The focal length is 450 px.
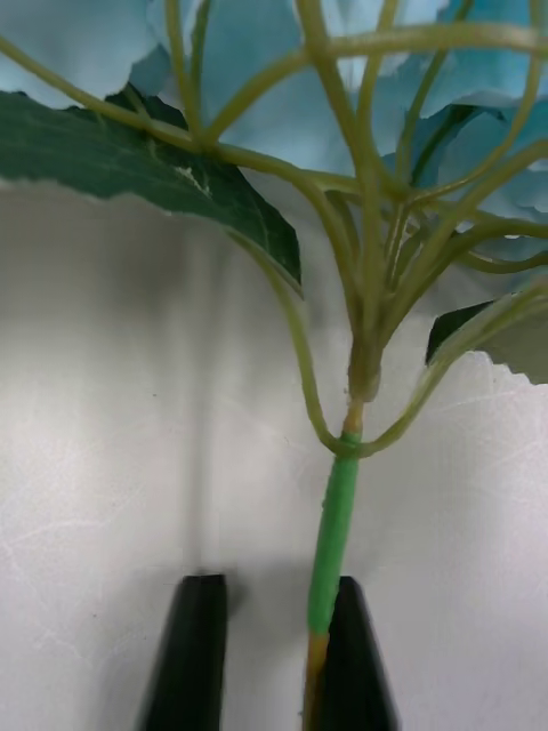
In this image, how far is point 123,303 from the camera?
96mm

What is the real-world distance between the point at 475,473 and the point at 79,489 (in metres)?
0.094

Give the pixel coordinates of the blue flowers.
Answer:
(332, 547)

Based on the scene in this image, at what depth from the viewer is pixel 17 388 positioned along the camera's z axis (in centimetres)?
9.6

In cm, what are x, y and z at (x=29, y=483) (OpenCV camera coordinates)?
(-5.4, 2.6, 9.9)

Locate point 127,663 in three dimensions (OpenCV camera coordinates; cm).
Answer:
(-3.4, 7.1, 10.6)

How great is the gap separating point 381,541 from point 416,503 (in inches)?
0.50

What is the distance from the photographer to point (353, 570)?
0.110 meters

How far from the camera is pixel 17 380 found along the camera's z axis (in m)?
0.096

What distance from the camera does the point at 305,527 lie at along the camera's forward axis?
0.353 ft

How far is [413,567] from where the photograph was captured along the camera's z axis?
4.32 inches

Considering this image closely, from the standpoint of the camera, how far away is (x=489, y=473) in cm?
11.0

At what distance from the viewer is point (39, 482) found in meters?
0.099

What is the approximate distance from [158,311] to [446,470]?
7.7cm

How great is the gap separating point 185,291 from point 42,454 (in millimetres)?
48
